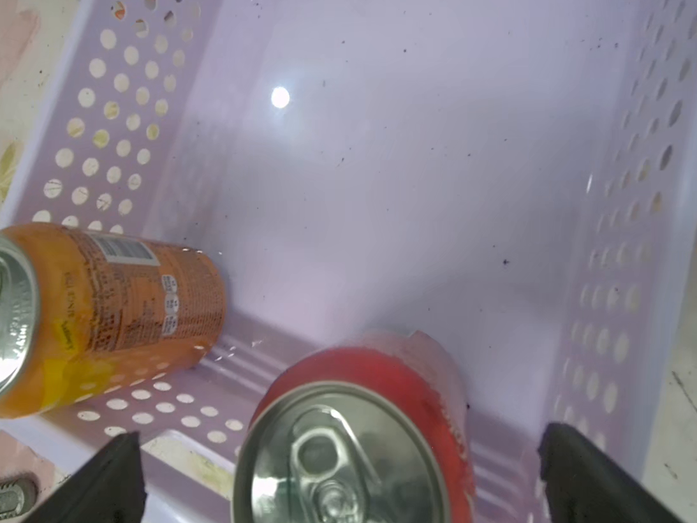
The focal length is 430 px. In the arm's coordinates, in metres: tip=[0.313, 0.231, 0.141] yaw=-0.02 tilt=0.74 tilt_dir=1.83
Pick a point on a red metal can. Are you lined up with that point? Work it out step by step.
Red metal can: at (355, 483)
Where the gripper would land if lowered straight down: (351, 441)
Offset right in the image ≈ 0.001 m
Offset up in the image ≈ -0.008 m
Image right, in the arm's axes = (cos(yaw), sin(yaw)) = (cos(-0.02), sin(-0.02)) = (1.000, -0.020)
Image up, in the arm's axes = (-sin(yaw), cos(yaw)) = (0.020, 1.000)
Move = offset right × image right + offset up × image up = 0.001 × (1.000, -0.020) + (-0.008) × (0.020, 1.000) = (0.001, -0.008) m
Target = tip + move = (0.313, 0.231) + (0.001, -0.008) = (0.314, 0.223) m
Distance to move = √(0.001² + (-0.008)²) = 0.008 m
Lined up (within 0.02 m)? 0.008 < 0.02, so yes
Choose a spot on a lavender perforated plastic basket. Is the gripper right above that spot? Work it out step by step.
Lavender perforated plastic basket: at (394, 65)
Where the gripper would land if lowered straight down: (351, 441)
Offset right in the image ≈ 0.000 m
Offset up in the image ≈ 0.158 m
Image right, in the arm's axes = (cos(yaw), sin(yaw)) = (cos(-0.02), sin(-0.02)) = (1.000, -0.020)
Image up, in the arm's axes = (-sin(yaw), cos(yaw)) = (0.020, 1.000)
Move = offset right × image right + offset up × image up = 0.000 × (1.000, -0.020) + 0.158 × (0.020, 1.000) = (0.003, 0.158) m
Target = tip + move = (0.313, 0.231) + (0.003, 0.158) = (0.316, 0.389) m
Distance to move = √(0.003² + 0.158²) = 0.158 m
Lined up (within 0.02 m)? 0.158 ≥ 0.02, so no
